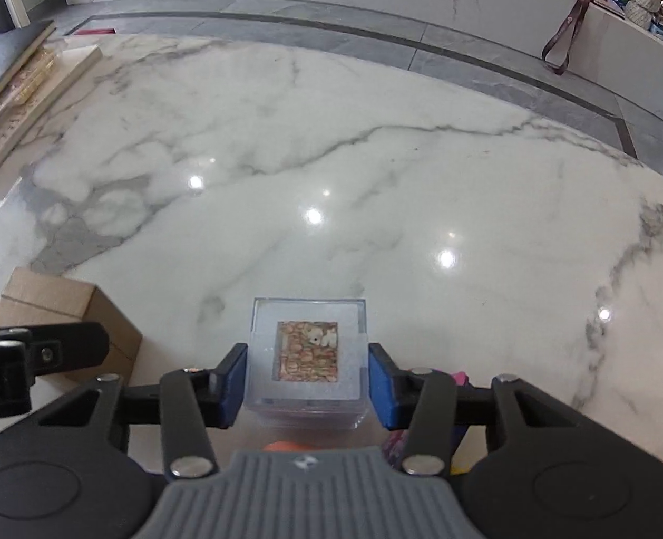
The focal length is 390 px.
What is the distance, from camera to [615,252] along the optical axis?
232mm

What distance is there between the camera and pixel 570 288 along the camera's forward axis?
0.218m

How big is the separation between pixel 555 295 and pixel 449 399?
17.4 centimetres

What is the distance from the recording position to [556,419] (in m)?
0.070

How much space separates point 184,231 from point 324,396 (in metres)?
0.184

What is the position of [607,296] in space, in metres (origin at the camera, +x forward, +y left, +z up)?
(0.213, -0.183, -0.018)

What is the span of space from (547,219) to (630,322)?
9.6cm

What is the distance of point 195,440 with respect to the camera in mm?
64

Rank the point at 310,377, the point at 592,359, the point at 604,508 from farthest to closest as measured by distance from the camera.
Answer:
the point at 592,359, the point at 310,377, the point at 604,508

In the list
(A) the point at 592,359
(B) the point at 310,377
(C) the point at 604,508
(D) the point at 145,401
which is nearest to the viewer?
(C) the point at 604,508

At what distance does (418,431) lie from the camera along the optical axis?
7.1cm

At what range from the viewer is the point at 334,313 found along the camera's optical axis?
5.38 inches

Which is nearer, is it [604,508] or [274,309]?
[604,508]

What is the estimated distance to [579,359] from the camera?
19.1 cm

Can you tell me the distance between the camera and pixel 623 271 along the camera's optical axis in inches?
8.77

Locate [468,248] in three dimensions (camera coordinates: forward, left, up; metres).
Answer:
(0.239, -0.087, 0.013)

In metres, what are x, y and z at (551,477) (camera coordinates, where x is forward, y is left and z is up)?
(0.050, -0.036, -0.034)

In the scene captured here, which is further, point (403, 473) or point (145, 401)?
point (145, 401)

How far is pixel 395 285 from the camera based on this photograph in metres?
0.226

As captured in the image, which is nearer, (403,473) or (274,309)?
(403,473)

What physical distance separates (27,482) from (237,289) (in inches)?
7.51

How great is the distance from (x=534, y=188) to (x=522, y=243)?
0.060m

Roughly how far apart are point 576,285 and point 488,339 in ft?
0.259
